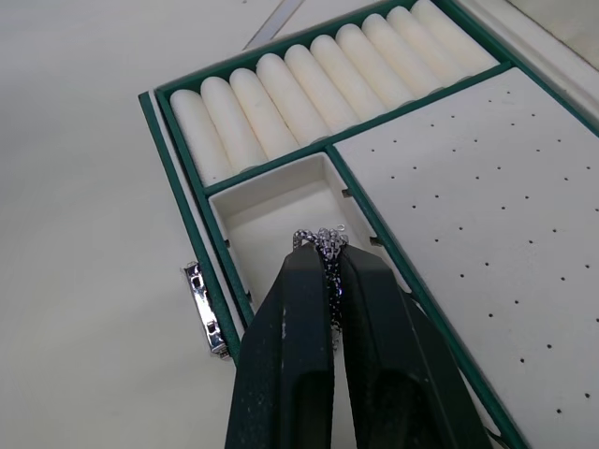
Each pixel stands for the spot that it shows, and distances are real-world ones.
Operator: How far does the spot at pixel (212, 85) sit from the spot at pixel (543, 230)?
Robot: 14.7 cm.
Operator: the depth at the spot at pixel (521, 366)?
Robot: 10.5 cm.
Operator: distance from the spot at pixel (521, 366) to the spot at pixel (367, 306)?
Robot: 6.8 cm.
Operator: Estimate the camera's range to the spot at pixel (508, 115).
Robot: 14.6 cm.
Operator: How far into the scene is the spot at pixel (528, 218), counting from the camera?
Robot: 12.5 cm.
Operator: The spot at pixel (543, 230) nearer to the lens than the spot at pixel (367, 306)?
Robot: No.
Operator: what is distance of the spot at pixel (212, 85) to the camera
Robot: 16.9 cm.
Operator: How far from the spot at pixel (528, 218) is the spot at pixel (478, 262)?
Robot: 2.6 cm.
